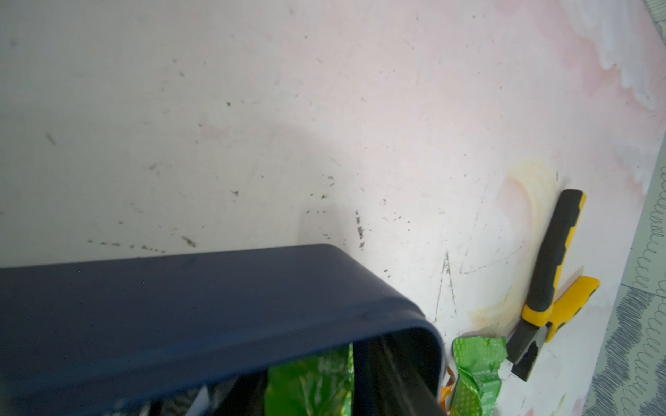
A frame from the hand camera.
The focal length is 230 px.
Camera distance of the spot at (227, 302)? The depth is 2.5 in.
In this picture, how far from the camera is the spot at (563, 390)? Close to 12.9 in.
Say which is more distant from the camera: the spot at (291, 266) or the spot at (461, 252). The spot at (461, 252) lies farther out.
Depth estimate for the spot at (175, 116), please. The spot at (175, 116) sits about 3.3 in away.
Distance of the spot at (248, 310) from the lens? Looks like 2.4 in.
